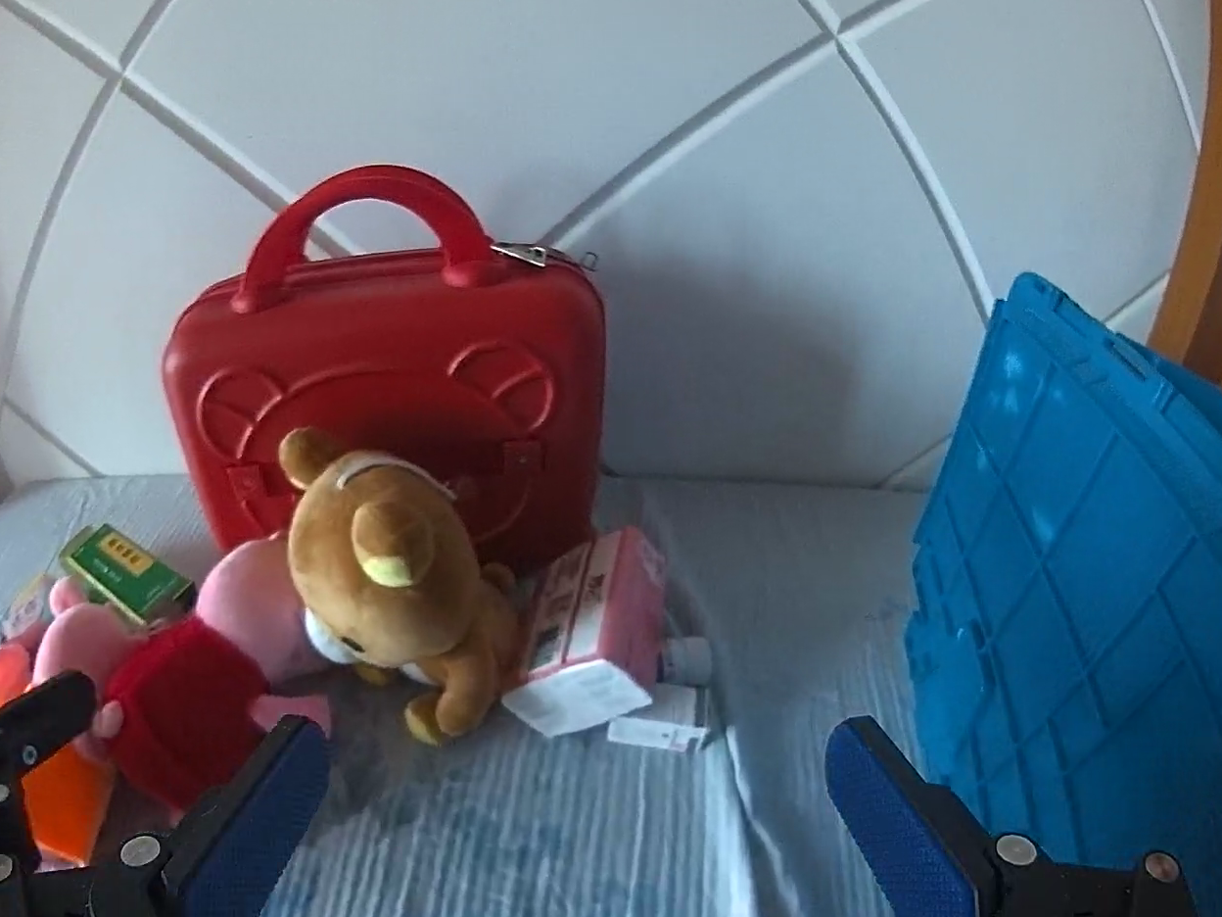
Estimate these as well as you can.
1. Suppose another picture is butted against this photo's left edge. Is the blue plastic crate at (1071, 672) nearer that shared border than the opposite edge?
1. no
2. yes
1. no
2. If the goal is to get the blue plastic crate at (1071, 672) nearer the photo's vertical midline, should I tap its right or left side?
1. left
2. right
2. right
